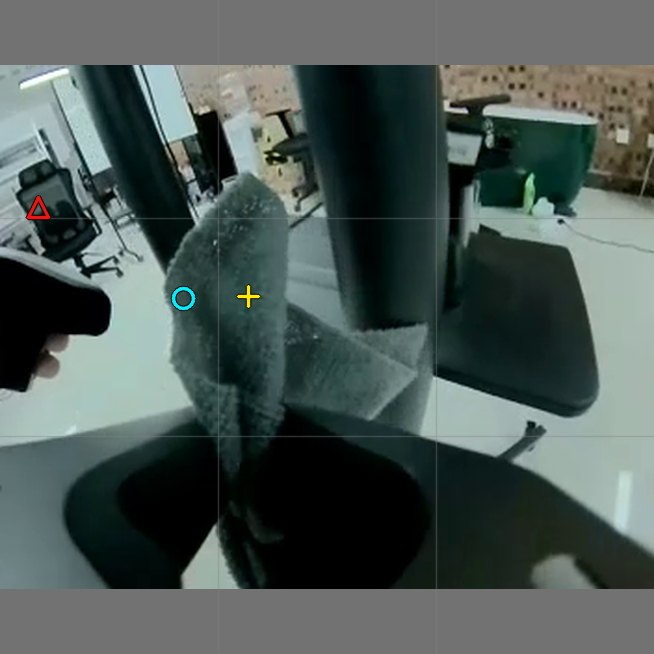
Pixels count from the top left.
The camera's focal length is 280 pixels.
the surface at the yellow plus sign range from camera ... 9.3 centimetres
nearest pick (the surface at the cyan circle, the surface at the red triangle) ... the surface at the cyan circle
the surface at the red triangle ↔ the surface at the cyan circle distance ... 268.8 centimetres
